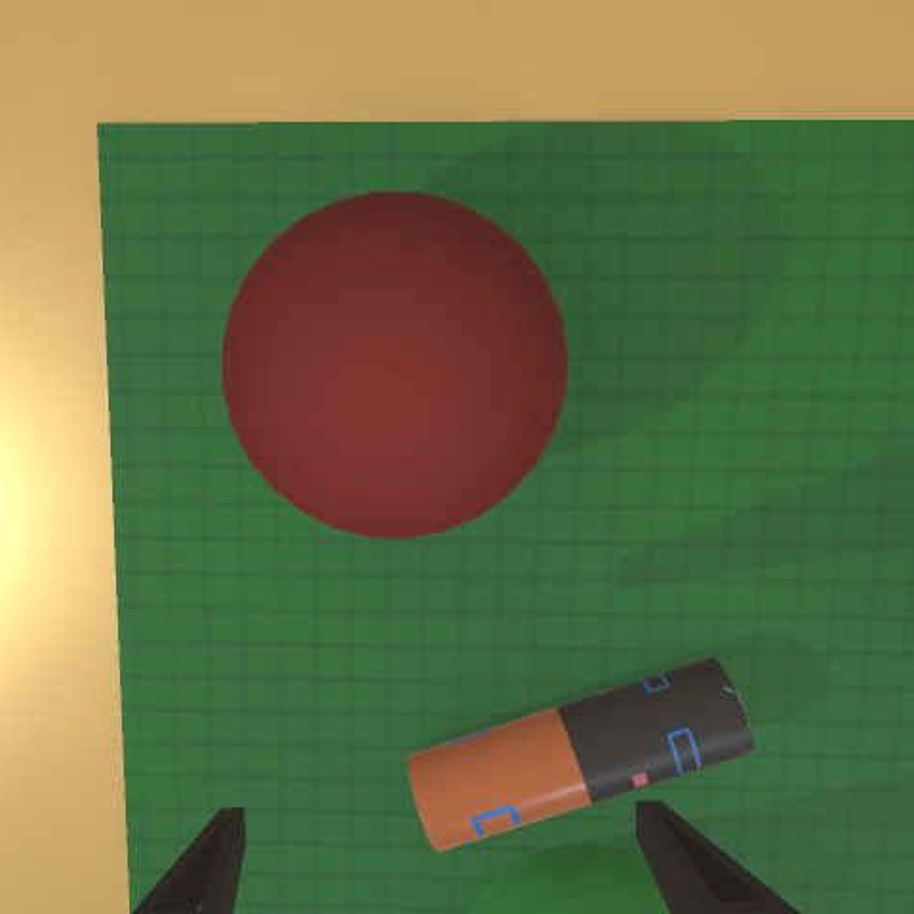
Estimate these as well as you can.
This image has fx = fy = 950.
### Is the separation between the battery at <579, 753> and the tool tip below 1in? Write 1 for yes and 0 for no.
0

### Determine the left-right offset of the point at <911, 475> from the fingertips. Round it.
11cm to the right.

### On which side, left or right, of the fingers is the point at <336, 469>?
Left.

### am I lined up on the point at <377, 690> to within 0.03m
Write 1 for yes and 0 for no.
1

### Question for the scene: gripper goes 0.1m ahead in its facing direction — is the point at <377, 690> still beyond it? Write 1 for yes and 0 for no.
0

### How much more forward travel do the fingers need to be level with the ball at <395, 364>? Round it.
About 1cm.

